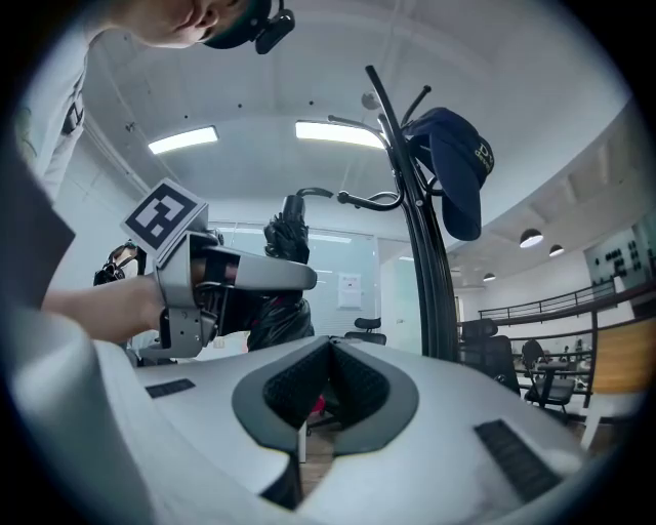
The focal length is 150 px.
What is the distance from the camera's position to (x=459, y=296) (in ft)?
11.574

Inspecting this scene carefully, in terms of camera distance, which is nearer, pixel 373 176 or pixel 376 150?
pixel 376 150

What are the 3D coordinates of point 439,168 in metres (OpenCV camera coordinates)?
(0.131, -0.109, 0.145)

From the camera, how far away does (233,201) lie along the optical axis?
2.336m

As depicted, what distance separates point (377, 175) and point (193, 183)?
3296 millimetres

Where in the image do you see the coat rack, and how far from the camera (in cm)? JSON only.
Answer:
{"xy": [424, 268], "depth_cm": 20.0}

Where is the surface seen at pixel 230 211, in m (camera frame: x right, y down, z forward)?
(-1.657, -0.813, 2.275)

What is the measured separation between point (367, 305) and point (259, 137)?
276.7 centimetres

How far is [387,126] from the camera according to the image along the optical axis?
1.035 feet

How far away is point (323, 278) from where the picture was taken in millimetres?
2120

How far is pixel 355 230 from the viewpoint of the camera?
7.972 ft

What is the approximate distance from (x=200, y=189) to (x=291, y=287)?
353.1 cm

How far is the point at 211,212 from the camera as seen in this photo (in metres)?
2.235

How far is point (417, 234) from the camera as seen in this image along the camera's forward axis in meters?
0.219

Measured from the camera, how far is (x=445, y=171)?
144mm

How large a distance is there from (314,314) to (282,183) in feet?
6.877

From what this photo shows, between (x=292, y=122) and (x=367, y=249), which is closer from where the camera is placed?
(x=292, y=122)

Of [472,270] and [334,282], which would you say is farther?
[472,270]
